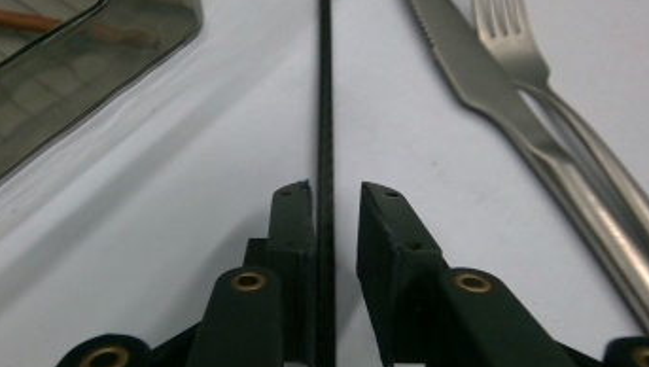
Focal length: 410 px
What's the distance between the surface at [86, 97] and the black chopstick at [324, 87], in cm?
The estimated distance from the black chopstick at [324, 87] to the surface at [86, 97] is 8 cm.
Camera distance of the fork at [549, 87], in cm?
Along the camera's viewing axis, the fork at [549, 87] is 16 cm out.
Tell which is farther away: the knife at [473, 63] or the surface at [184, 140].
Of the pair the knife at [473, 63] and the surface at [184, 140], the one farther out is the knife at [473, 63].
does the surface at [106, 33] sit closer to the lens than the black chopstick at [324, 87] does
Answer yes or no.
yes
From the camera, how far is the surface at [86, 97], in cm?
In camera coordinates, the surface at [86, 97] has a depth of 12 cm.
Which one is less deep in the scene, the surface at [453, 131] or the surface at [89, 93]?
In the comparison between the surface at [453, 131] and the surface at [89, 93], the closer to the camera is the surface at [89, 93].
